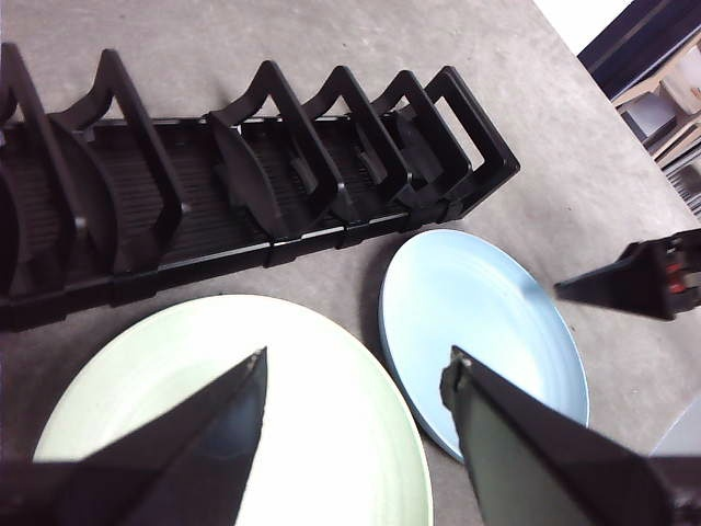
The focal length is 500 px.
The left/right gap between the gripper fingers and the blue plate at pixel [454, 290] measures 79 millimeters right.
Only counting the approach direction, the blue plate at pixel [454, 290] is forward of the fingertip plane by 281 millimeters.
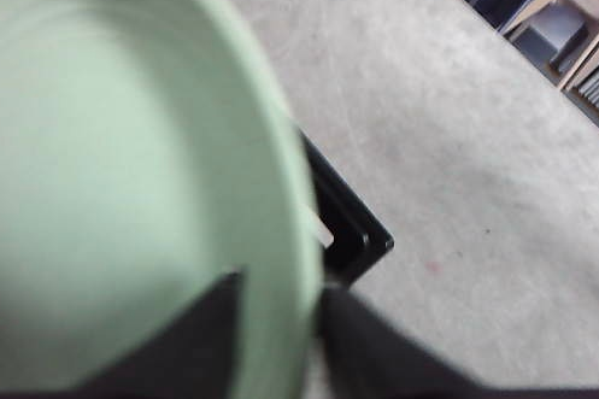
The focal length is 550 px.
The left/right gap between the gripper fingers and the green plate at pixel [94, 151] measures 55 millimeters left.
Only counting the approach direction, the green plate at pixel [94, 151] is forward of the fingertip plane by 49 millimeters.
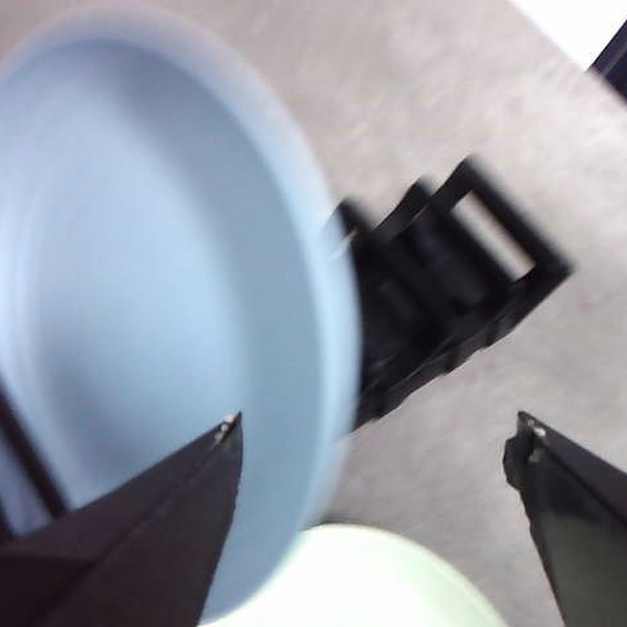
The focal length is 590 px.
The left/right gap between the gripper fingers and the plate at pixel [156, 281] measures 86 millimeters left.
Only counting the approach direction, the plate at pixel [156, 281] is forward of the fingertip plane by 111 millimeters.
